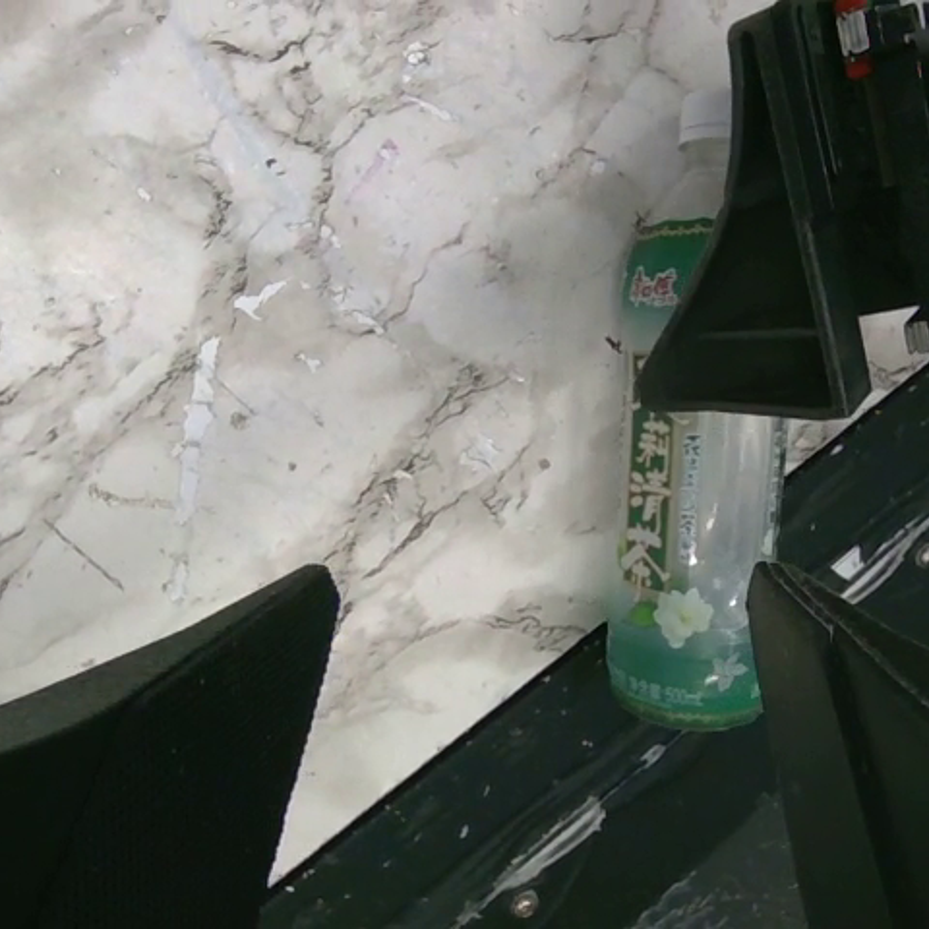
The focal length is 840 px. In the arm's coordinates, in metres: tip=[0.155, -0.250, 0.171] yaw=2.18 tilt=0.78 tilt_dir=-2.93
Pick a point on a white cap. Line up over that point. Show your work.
White cap: at (707, 107)
Spot straight below the gripper: (389, 452)
Error right in the image ≈ 0.124 m
Error up in the image ≈ 0.129 m
Image right, in the arm's axes = (cos(yaw), sin(yaw)) = (cos(2.18), sin(2.18)) = (-0.572, 0.820)
Image up, in the arm's axes = (-sin(yaw), cos(yaw)) = (-0.820, -0.572)
Move = error right · image right + error up · image up = 0.124 · (-0.572, 0.820) + 0.129 · (-0.820, -0.572) = (-0.177, 0.028) m
Goal = tip + move = (0.155, -0.250) + (-0.177, 0.028) = (-0.022, -0.222) m
Distance to move = √((-0.177)² + 0.028²) = 0.179 m
Lined up to begin with (within 0.02 m)? 0.179 ≥ 0.02, so no
